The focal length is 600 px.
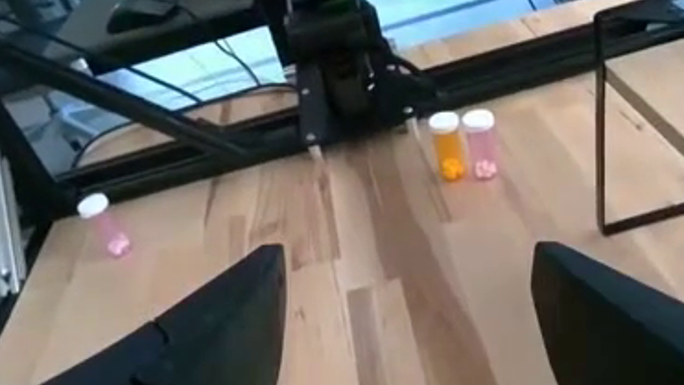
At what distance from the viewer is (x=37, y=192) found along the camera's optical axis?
64.4cm

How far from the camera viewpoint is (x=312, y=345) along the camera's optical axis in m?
0.440

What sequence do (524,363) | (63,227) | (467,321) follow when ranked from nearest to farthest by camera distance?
1. (524,363)
2. (467,321)
3. (63,227)

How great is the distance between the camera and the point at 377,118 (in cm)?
63.3

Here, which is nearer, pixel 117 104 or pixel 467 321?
pixel 467 321

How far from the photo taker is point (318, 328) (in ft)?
1.480

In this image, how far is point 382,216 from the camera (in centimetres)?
53.2

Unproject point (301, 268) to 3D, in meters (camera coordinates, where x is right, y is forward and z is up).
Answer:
(-0.034, 0.508, -0.063)

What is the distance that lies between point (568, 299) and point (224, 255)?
479mm

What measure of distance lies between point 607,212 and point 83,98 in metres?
0.487

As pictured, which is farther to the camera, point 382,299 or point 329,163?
point 329,163

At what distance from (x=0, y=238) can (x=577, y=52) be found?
0.630 metres

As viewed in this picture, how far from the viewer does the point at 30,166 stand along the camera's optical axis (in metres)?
0.629

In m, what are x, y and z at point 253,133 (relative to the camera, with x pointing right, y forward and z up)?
(-0.097, 0.661, 0.066)

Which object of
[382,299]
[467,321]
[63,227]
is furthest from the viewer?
[63,227]

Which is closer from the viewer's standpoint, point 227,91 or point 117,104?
point 117,104

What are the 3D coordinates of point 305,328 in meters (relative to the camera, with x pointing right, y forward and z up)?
(-0.027, 0.454, -0.101)

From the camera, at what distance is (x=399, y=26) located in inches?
113.56

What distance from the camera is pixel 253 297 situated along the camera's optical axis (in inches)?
3.26

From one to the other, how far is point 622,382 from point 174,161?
0.646 m

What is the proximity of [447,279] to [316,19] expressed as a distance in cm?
28.2

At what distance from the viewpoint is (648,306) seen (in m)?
0.077

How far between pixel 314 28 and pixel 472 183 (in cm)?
21.3
